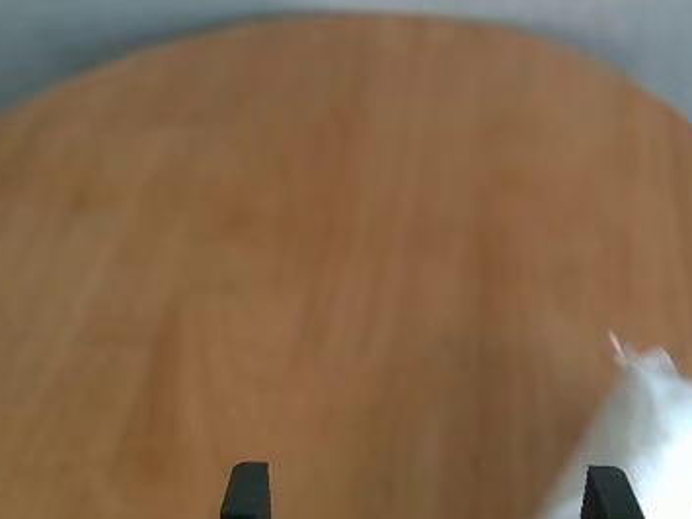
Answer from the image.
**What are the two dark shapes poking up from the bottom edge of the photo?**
The gripper's finger tips

**Please compute the straight-line distance between the point at <293, 188> and the point at <404, 51>. Give it in inches.**
5.1 in

**Taking depth into account, what's the distance between the point at <377, 281> and the point at <517, 73> (inches)?**
6.7 in

**The spot @ <665, 447> is how far from the camera (inches)?**
9.6 in

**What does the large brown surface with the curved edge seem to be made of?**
Wood

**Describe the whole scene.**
A brown tabletop with a rounded far edge and visible grain fills most of the view, with a grey area beyond it. A white, soft-looking item with a wispy, gathered tip lies at the lower right. Two black gripper tips show at the bottom, and the picture is rather blurry.

